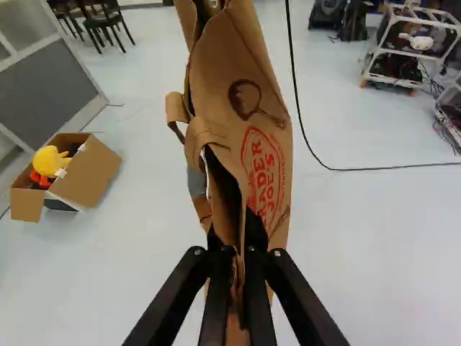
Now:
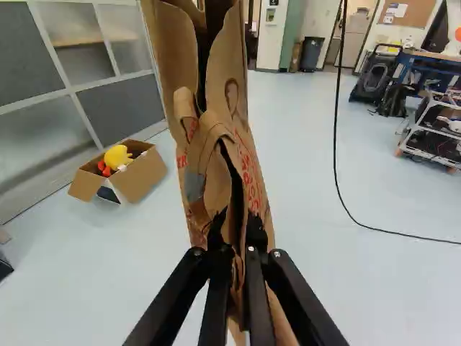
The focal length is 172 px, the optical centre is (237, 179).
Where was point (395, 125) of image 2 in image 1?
[357, 50]
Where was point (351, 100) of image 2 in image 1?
[310, 27]
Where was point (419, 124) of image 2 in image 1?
[381, 46]
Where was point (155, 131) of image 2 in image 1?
[93, 113]
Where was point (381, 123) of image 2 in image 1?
[342, 51]
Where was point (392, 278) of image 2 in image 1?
[364, 212]
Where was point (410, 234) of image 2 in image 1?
[377, 167]
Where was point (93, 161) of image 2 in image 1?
[24, 174]
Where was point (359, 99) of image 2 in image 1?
[318, 24]
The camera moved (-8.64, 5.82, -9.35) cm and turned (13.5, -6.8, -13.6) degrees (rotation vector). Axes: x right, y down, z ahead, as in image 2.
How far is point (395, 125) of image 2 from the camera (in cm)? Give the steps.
Same point in image 1: (357, 50)
Lens distortion: small
Corrected for the turn = (357, 50) rotated by (-13.5, 6.8, 13.6) degrees = (395, 127)
Parallax in y = 127 - 125 = 2 px, too small to triangulate
Depth by eye ≈ 269.2 cm
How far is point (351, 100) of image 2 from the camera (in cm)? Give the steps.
Same point in image 1: (310, 27)
Lens distortion: small
Corrected for the turn = (310, 27) rotated by (-13.5, 6.8, 13.6) degrees = (349, 101)
Parallax in x = 349 - 351 = -2 px, too small to triangulate
Depth by eye ≈ 374.5 cm
